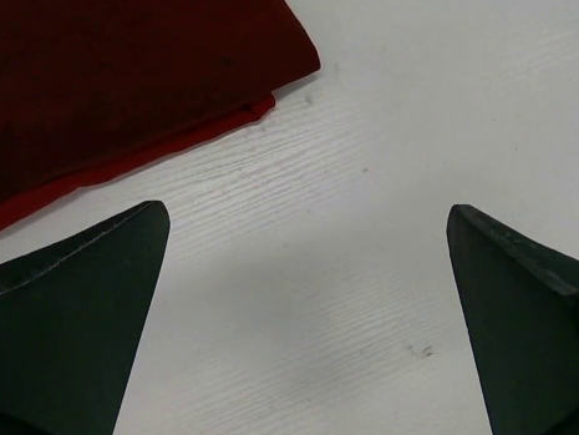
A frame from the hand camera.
Lateral offset direction of the maroon cloth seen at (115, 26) relative to the TCP: left or right?
left

Is the maroon cloth beyond where the jaws end up after a 40 centimeters advance along their pointing direction?
no

